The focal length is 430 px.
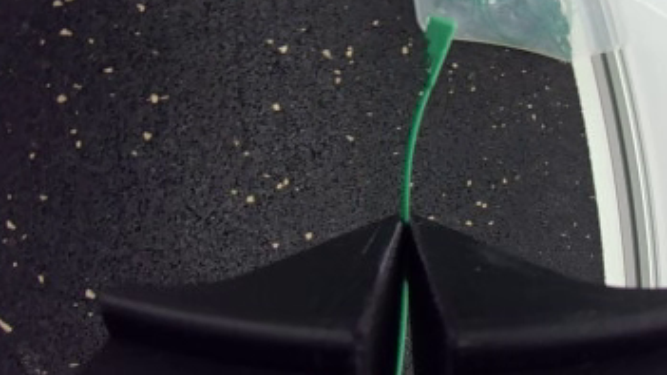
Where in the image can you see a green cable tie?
(439,40)

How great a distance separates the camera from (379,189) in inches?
11.59

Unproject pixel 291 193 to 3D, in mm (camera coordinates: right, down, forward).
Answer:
(-26, 4, 266)

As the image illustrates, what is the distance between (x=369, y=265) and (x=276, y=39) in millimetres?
232

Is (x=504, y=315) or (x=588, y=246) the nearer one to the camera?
(x=504, y=315)

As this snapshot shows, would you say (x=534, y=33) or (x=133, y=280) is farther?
(x=534, y=33)

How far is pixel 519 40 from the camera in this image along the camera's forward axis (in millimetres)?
349

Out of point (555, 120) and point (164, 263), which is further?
point (555, 120)

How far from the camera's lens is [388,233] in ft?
0.294

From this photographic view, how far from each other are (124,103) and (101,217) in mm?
64

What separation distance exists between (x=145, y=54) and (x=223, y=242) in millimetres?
117

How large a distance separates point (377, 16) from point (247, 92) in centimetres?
12.2

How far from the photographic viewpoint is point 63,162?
0.672 feet

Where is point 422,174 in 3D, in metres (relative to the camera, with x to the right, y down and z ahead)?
(0.065, -0.009, 0.313)

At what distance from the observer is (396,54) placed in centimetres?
31.2

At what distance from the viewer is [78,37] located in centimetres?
21.1

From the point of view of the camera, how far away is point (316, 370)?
0.041 meters

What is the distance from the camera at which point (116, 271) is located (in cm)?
21.4
